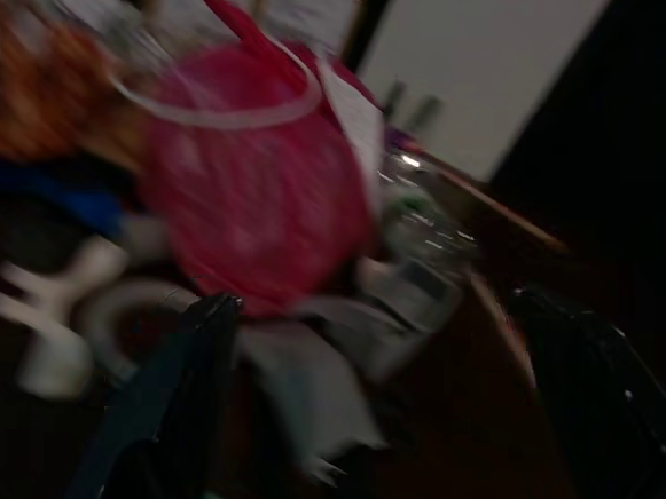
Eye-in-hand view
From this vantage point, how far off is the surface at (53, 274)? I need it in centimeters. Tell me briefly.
The z-distance from the camera to the surface at (53, 274) is 24.7 centimeters.
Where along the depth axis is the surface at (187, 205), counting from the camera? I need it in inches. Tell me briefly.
In this image, the depth of the surface at (187, 205) is roughly 10.6 inches.
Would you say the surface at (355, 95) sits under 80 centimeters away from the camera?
Yes
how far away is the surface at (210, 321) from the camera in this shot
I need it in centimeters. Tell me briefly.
In this image, the depth of the surface at (210, 321) is roughly 8.9 centimeters.
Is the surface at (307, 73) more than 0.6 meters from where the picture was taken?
No
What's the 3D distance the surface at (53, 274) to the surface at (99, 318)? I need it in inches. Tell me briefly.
Straight-line distance, the surface at (53, 274) to the surface at (99, 318): 1.5 inches.
